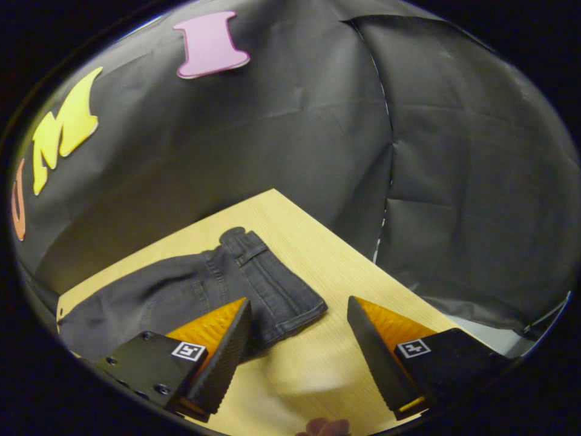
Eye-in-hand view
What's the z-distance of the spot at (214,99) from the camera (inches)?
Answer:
approximately 11.8in
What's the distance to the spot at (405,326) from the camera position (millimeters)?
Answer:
approximately 84mm
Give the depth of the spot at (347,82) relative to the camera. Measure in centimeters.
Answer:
approximately 35.5cm
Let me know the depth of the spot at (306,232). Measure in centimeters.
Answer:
approximately 27.4cm
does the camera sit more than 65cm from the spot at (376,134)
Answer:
no
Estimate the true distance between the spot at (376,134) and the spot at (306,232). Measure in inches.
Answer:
approximately 15.0in
